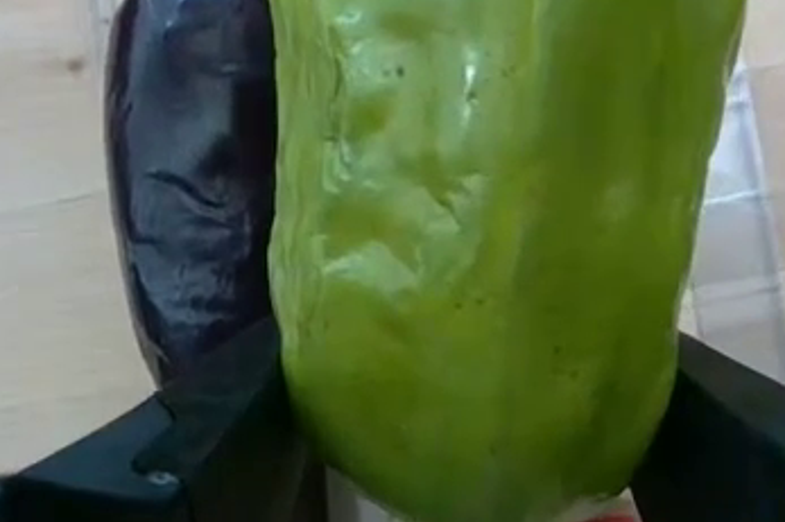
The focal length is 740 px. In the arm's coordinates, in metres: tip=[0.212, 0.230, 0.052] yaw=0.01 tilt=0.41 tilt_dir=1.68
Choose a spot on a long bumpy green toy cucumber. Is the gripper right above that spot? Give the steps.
Long bumpy green toy cucumber: at (505, 152)
Where the gripper would land: (454, 354)
Error right in the image ≈ 0.003 m
Error up in the image ≈ 0.024 m
Image right, in the arm's axes = (cos(yaw), sin(yaw)) = (cos(0.01), sin(0.01)) = (1.000, 0.010)
Image up, in the arm's axes = (-sin(yaw), cos(yaw)) = (-0.010, 1.000)
Move = error right × image right + error up × image up = 0.003 × (1.000, 0.010) + 0.024 × (-0.010, 1.000) = (0.003, 0.024) m
Goal = tip + move = (0.212, 0.230) + (0.003, 0.024) = (0.215, 0.254) m
Distance to move = √(0.003² + 0.024²) = 0.024 m
Lined up (within 0.02 m)? 0.024 ≥ 0.02, so no
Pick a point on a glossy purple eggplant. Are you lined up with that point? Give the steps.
Glossy purple eggplant: at (195, 141)
Where the gripper would land: (454, 354)
Error right in the image ≈ -0.047 m
Error up in the image ≈ 0.037 m
Image right, in the arm's axes = (cos(yaw), sin(yaw)) = (cos(0.01), sin(0.01)) = (1.000, 0.010)
Image up, in the arm's axes = (-sin(yaw), cos(yaw)) = (-0.010, 1.000)
Move = error right × image right + error up × image up = -0.047 × (1.000, 0.010) + 0.037 × (-0.010, 1.000) = (-0.047, 0.037) m
Goal = tip + move = (0.212, 0.230) + (-0.047, 0.037) = (0.165, 0.267) m
Distance to move = √((-0.047)² + 0.037²) = 0.060 m
Lined up (within 0.02 m)? 0.060 ≥ 0.02, so no
